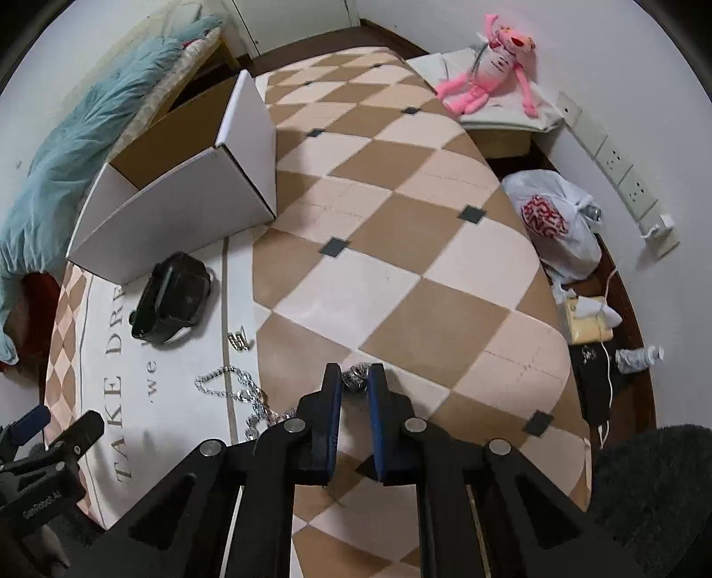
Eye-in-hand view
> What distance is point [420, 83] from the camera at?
206 millimeters
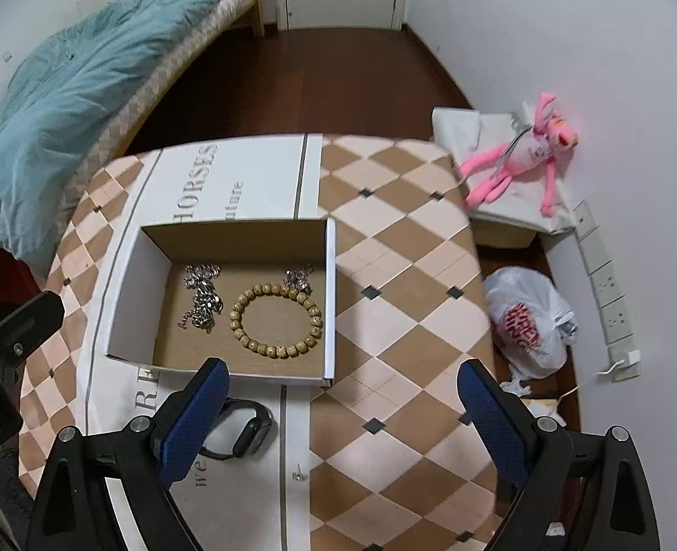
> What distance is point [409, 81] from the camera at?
1264 millimeters
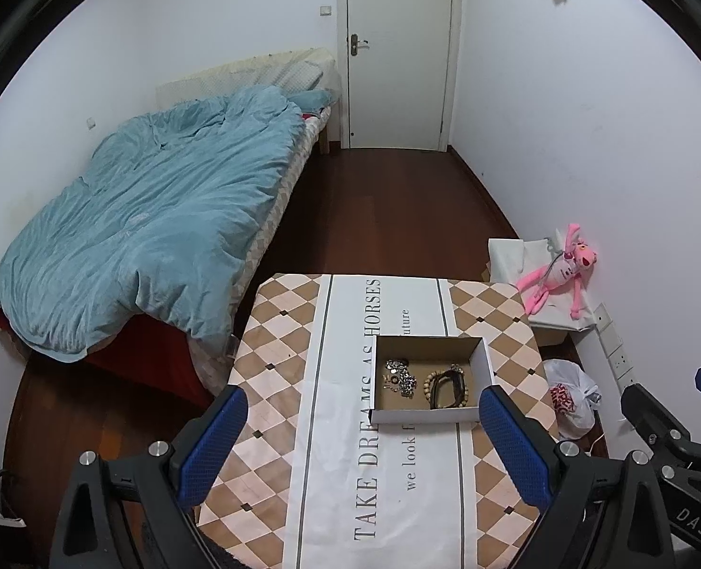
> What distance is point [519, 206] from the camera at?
1292 millimeters
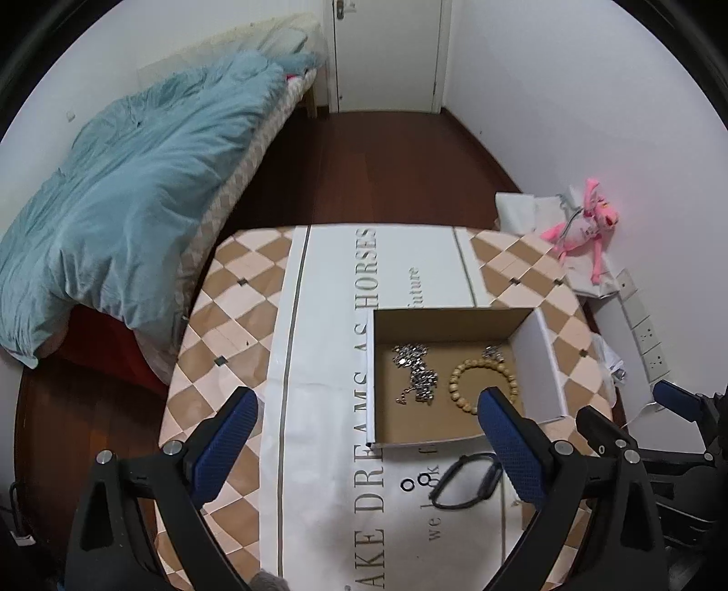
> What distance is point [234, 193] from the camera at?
544 millimeters
